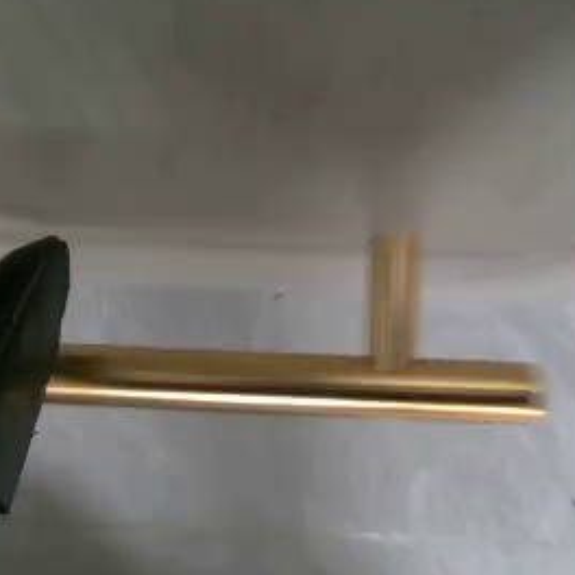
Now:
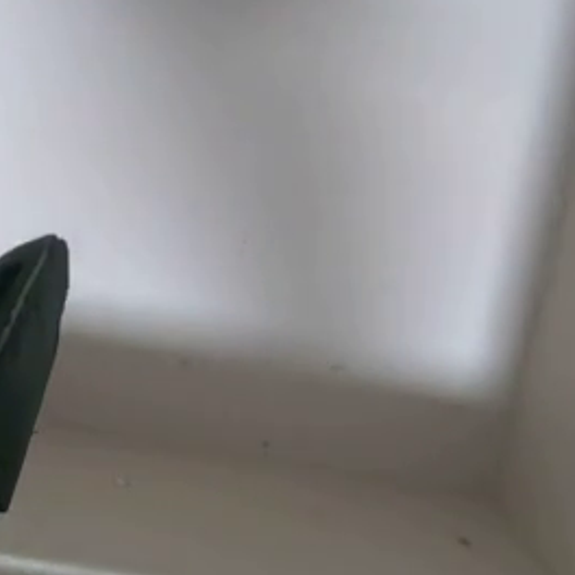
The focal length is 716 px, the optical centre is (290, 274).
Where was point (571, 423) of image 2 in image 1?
out of view
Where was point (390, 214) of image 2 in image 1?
out of view
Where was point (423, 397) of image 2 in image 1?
out of view
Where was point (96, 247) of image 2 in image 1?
out of view
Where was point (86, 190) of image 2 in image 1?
out of view
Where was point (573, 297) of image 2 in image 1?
out of view
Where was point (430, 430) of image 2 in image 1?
out of view
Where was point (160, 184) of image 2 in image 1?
out of view
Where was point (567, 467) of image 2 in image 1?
out of view
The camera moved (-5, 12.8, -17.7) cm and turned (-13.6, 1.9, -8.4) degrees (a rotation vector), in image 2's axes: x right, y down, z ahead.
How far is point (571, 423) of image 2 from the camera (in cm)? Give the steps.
In image 1: out of view, so can't triangulate
Depth ≈ 33.4 cm
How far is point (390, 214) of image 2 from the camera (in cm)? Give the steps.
In image 1: out of view, so can't triangulate
Depth ≈ 40.0 cm
